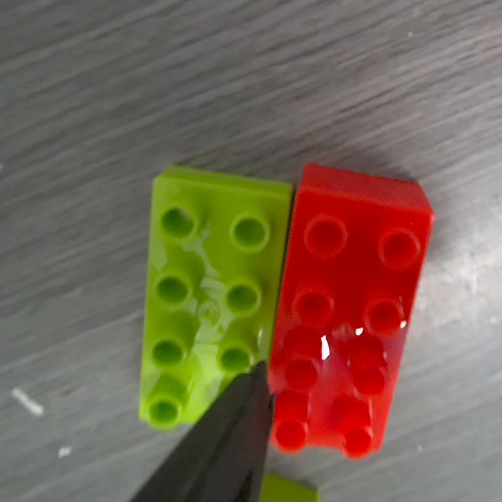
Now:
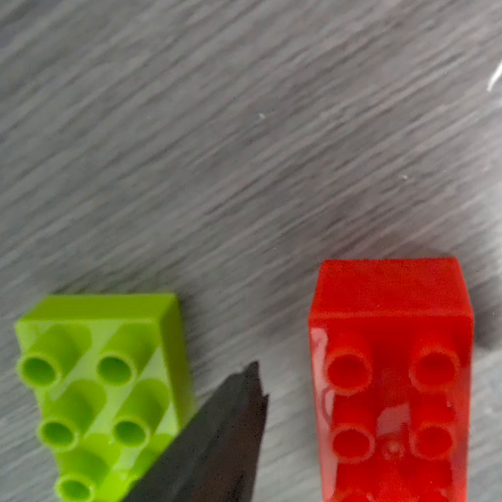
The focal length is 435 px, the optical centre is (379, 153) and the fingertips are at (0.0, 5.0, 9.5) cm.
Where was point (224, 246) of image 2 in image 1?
[347, 144]
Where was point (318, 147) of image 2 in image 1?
[448, 71]
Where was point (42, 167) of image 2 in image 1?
[205, 41]
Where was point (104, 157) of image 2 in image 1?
[265, 43]
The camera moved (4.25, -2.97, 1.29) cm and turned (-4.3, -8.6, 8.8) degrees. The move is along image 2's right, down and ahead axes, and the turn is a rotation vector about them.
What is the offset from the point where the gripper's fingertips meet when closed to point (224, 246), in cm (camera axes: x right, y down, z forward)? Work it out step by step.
Same point in image 1: (347, 144)
Lens distortion: small
Without the rotation = (347, 144) rotated by (4.3, 8.6, -8.8) degrees = (409, 111)
Shift in x = 409 − 224 = 185 px
Pixels from centre = 409 − 379 = 30 px
Depth = (focal length × move right − pixels from centre × move ahead) / shift = (435 × 4.25 − 30 × 1.29) / 185 = (1848.75 − 38.7) / 185 = 1810.05 / 185 = 9.8 cm
Right of the camera = (x − centre x) × depth / focal length = (224 − 379) × 9.8 / 435 = -3.5 cm
Down from the camera = (y − centre y) × depth / focal length = (246 − 153) × 9.8 / 435 = 2.1 cm
From the fingertips = (right, down, depth) − fingertips = (-3.5, 2.1, 9.8) − (0.0, 5.0, 9.5) = (-3.5, -2.9, 0.3) cm
Would the fingertips close on that exact spot? no
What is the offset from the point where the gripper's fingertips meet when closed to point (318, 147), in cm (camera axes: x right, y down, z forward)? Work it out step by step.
Same point in image 1: (448, 71)
Lens distortion: small
Without the rotation = (448, 71) rotated by (4.3, 8.6, -8.8) degrees = (502, 18)
Shift in x = 502 − 318 = 184 px
Pixels from centre = 502 − 379 = 123 px
Depth = (focal length × move right − pixels from centre × move ahead) / shift = (435 × 4.25 − 123 × 1.29) / 184 = (1848.75 − 158.67) / 184 = 1690.08 / 184 = 9.2 cm
Right of the camera = (x − centre x) × depth / focal length = (318 − 379) × 9.2 / 435 = -1.3 cm
Down from the camera = (y − centre y) × depth / focal length = (147 − 153) × 9.2 / 435 = -0.1 cm
From the fingertips = (right, down, depth) − fingertips = (-1.3, -0.1, 9.2) − (0.0, 5.0, 9.5) = (-1.3, -5.1, -0.3) cm
Would the fingertips close on that exact spot? no
